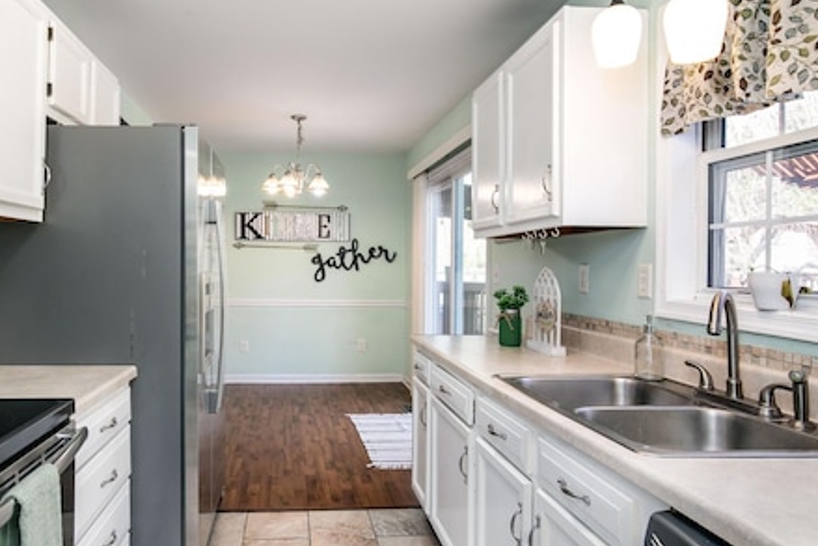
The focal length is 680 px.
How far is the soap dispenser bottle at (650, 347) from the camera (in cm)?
212.5
